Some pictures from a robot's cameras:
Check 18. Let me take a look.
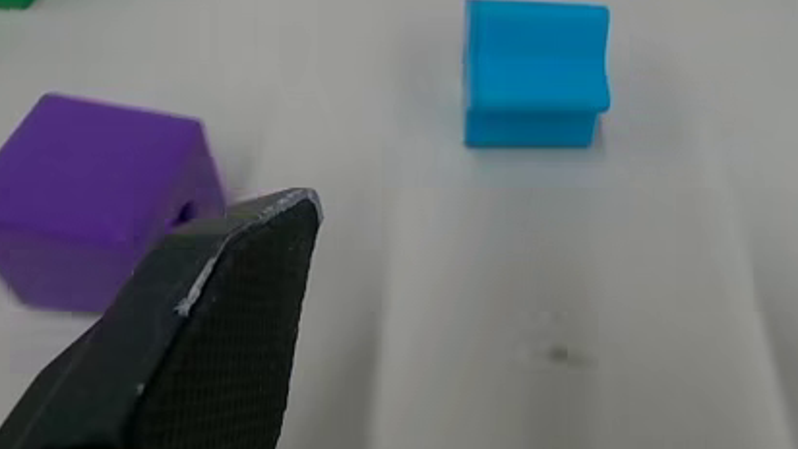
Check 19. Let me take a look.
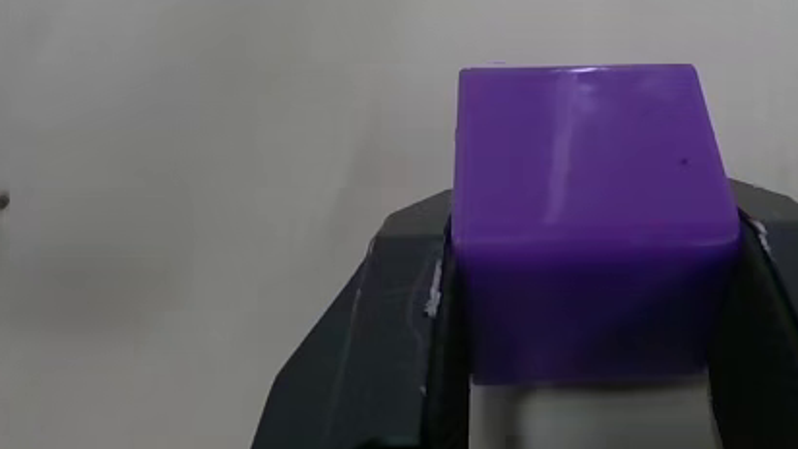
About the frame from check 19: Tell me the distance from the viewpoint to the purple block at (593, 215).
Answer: 0.078 meters.
